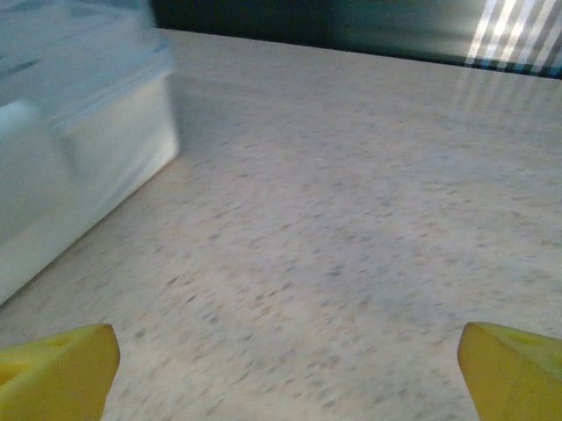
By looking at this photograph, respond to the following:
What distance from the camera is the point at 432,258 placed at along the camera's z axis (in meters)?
0.20

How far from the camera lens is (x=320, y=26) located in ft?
1.47

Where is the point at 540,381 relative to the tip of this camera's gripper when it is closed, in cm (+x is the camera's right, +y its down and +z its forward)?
(4.8, -0.3, -2.8)

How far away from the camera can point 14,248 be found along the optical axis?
0.16 metres

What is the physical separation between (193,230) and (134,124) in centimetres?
7.4

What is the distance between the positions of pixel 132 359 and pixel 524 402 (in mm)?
144

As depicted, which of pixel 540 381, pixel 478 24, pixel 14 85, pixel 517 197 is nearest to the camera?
pixel 540 381

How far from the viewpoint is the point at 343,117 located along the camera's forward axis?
31.0cm

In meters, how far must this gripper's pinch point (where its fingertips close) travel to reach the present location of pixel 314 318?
0.08

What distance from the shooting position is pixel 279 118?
12.11 inches

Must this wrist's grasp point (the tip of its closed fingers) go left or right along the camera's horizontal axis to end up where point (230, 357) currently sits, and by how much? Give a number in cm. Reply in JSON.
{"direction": "left", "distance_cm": 2.5}

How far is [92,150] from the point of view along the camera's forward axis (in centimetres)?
18.7

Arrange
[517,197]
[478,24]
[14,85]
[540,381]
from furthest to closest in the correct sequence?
[478,24] > [517,197] > [14,85] > [540,381]

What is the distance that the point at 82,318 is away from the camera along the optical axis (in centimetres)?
16.4

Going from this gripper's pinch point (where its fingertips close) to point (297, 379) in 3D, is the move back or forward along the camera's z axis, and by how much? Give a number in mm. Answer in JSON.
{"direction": "forward", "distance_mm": 54}

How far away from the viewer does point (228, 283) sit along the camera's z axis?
0.18 m

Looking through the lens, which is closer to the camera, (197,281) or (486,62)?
(197,281)

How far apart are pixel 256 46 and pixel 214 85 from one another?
0.13 m

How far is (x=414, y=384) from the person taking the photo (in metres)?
0.14

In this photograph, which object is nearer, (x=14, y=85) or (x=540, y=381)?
(x=540, y=381)

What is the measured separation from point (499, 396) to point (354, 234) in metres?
0.13

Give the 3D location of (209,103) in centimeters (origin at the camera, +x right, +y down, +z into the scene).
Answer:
(-7.0, -10.7, 33.0)

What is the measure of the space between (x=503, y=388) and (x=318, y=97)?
0.30 meters

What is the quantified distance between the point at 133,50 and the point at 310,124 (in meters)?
0.15

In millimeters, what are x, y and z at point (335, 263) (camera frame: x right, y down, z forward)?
(30, 28, 192)

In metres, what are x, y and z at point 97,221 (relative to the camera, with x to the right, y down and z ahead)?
(-0.111, 0.004, 0.204)

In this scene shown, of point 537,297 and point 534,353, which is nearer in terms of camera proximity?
point 534,353
